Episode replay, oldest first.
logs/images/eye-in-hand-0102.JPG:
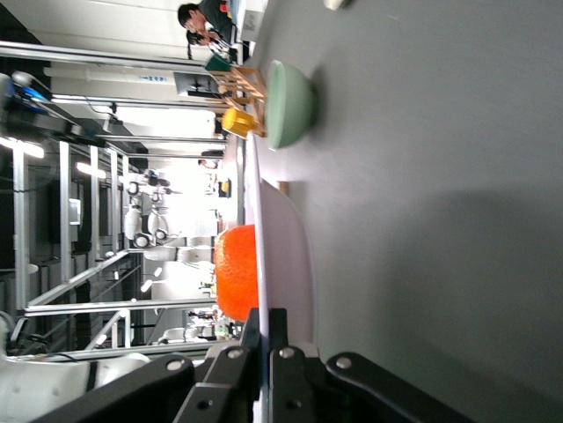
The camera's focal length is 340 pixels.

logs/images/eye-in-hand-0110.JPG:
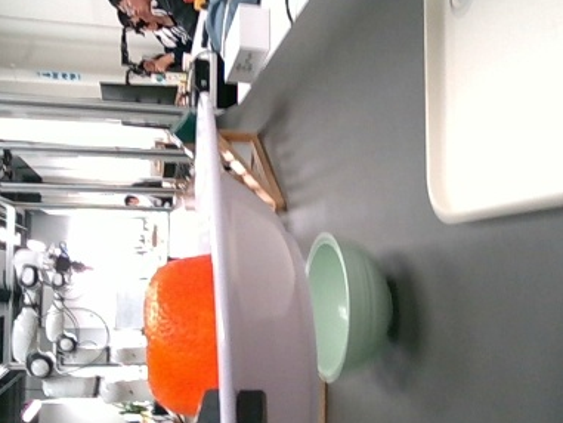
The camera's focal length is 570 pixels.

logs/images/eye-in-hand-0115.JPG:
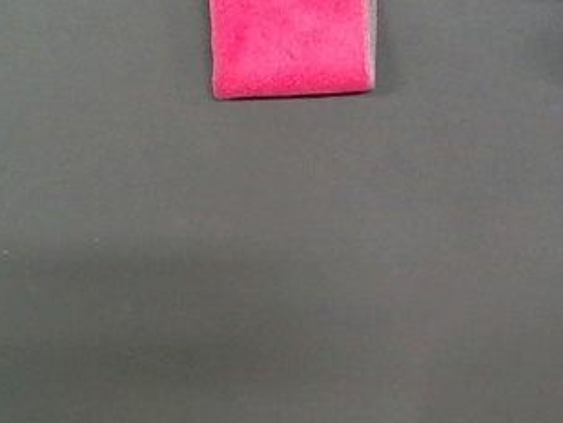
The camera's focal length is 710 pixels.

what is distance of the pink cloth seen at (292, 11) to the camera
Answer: 51.9 centimetres
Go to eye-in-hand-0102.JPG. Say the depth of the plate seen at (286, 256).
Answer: 17.2 centimetres
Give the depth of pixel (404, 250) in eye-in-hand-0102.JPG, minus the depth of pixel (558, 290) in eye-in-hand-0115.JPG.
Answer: -28.6 centimetres
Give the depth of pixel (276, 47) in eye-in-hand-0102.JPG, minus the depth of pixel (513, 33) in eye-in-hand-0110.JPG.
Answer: 43.9 centimetres
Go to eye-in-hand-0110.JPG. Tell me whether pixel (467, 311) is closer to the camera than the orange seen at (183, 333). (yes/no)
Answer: No
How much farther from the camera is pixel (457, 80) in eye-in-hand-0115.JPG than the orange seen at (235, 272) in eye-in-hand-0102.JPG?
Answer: 33.7 centimetres
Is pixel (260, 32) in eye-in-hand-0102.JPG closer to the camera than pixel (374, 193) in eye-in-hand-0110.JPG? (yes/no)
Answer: No
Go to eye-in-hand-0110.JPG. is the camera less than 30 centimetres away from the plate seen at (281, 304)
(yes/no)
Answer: Yes
